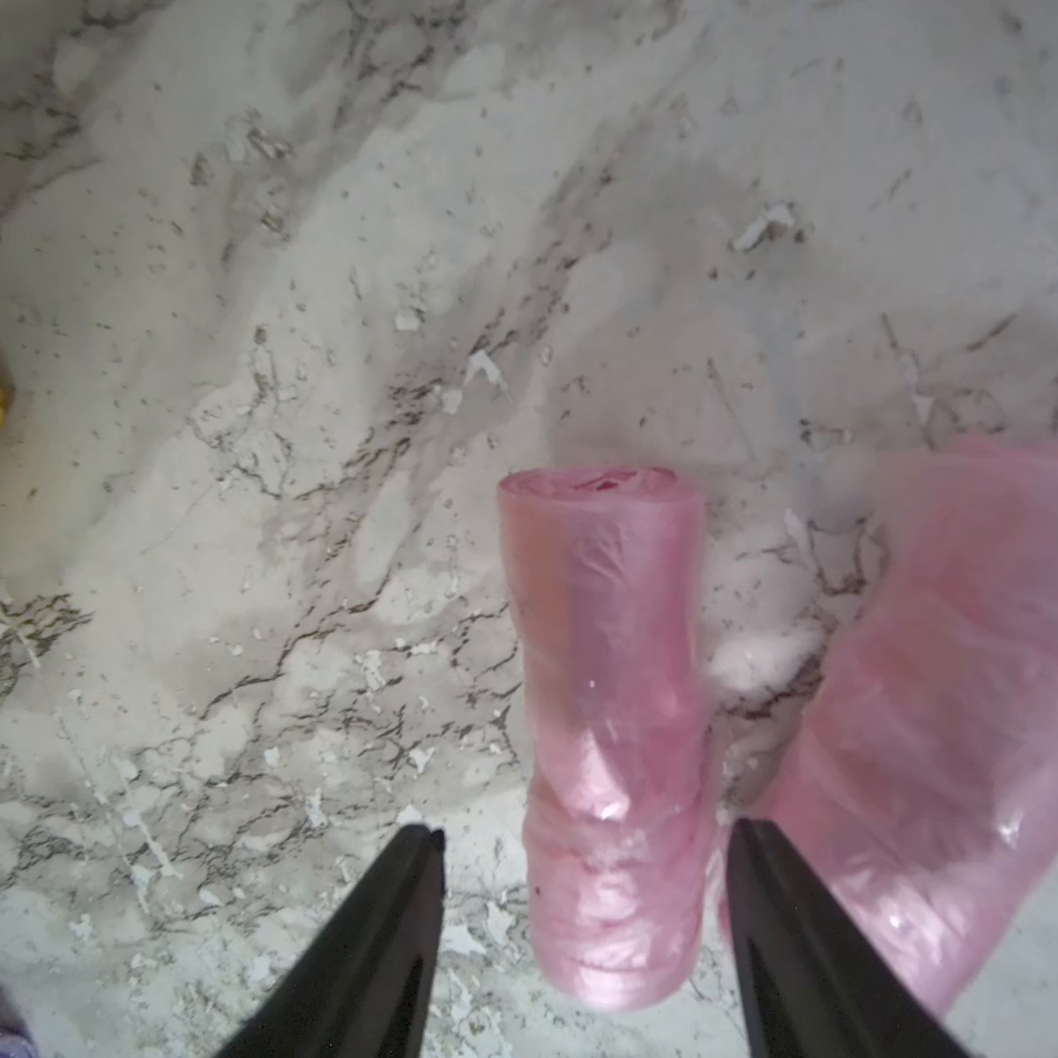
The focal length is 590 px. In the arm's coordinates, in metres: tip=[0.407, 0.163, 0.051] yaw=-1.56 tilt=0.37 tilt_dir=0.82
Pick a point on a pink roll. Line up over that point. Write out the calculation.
Pink roll: at (607, 716)
Going straight down, the gripper lands at: (597, 799)
Offset right in the image ≈ 0.001 m
Offset up in the image ≈ 0.016 m
Image right, in the arm's axes = (cos(yaw), sin(yaw)) = (cos(-1.56), sin(-1.56)) = (0.011, -1.000)
Image up, in the arm's axes = (-sin(yaw), cos(yaw)) = (1.000, 0.011)
Move = offset right · image right + offset up · image up = 0.001 · (0.011, -1.000) + 0.016 · (1.000, 0.011) = (0.016, -0.001) m
Target = tip + move = (0.407, 0.163) + (0.016, -0.001) = (0.423, 0.162) m
Length of the move = √(0.016² + (-0.001)²) = 0.016 m
Lined up before the move (within 0.02 m)? 0.016 < 0.02, so yes
